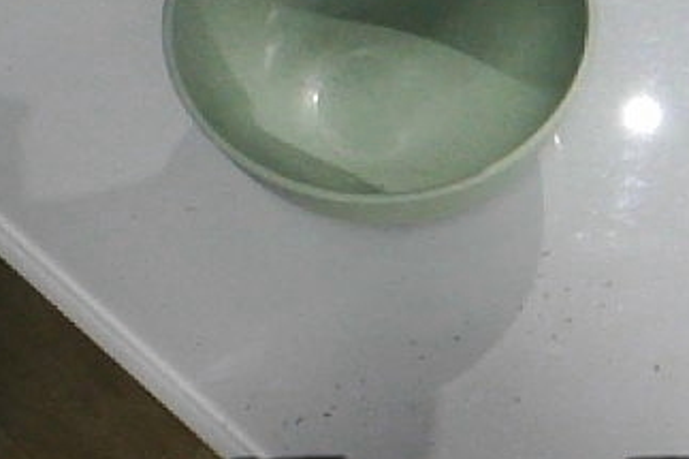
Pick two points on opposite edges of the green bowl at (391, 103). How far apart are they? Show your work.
Actual size ≈ 12.0 cm
Opposite edges: (195, 115), (584, 35)
Size in pixels = √((584 - 195)² + (115 - 35)²) = 397 px
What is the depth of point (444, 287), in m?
0.35
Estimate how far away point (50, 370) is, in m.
1.16
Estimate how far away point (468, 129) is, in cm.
36.5
